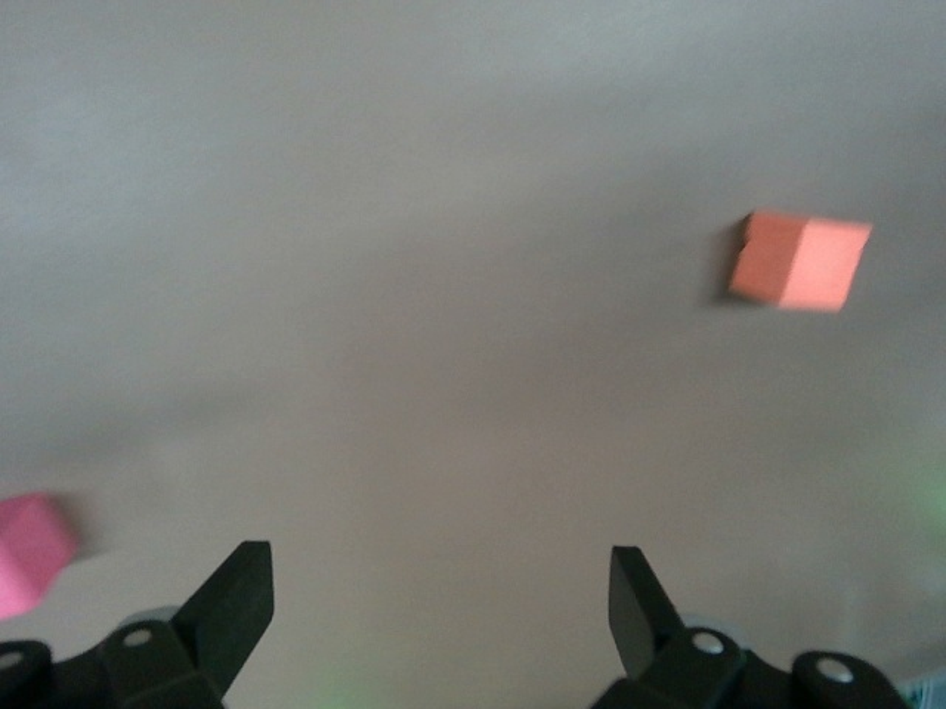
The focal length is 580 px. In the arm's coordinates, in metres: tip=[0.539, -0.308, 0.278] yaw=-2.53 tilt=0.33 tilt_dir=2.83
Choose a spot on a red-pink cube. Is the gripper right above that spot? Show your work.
Red-pink cube: pixel (37, 542)
Where the gripper would land: (385, 316)
Gap right in the image ≈ -0.266 m
Gap up in the image ≈ -0.147 m
Image right, in the arm's axes = (cos(yaw), sin(yaw)) = (cos(-2.53), sin(-2.53)) = (-0.819, -0.574)
Image up, in the arm's axes = (-sin(yaw), cos(yaw)) = (0.574, -0.819)
Move = gap right × image right + gap up × image up = -0.266 × (-0.819, -0.574) + (-0.147) × (0.574, -0.819) = (0.133, 0.273) m
Goal = tip + move = (0.539, -0.308) + (0.133, 0.273) = (0.672, -0.035) m
Length of the move = √(0.133² + 0.273²) = 0.304 m
Lined up (within 0.02 m)? 0.304 ≥ 0.02, so no
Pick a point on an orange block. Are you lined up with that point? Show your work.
Orange block: pixel (795, 265)
Where the gripper would land: (385, 316)
Gap right in the image ≈ 0.296 m
Gap up in the image ≈ 0.033 m
Image right, in the arm's axes = (cos(yaw), sin(yaw)) = (cos(-2.53), sin(-2.53)) = (-0.819, -0.574)
Image up, in the arm's axes = (-sin(yaw), cos(yaw)) = (0.574, -0.819)
Move = gap right × image right + gap up × image up = 0.296 × (-0.819, -0.574) + 0.033 × (0.574, -0.819) = (-0.223, -0.197) m
Goal = tip + move = (0.539, -0.308) + (-0.223, -0.197) = (0.316, -0.505) m
Length of the move = √((-0.223)² + (-0.197)²) = 0.298 m
Lined up (within 0.02 m)? 0.298 ≥ 0.02, so no
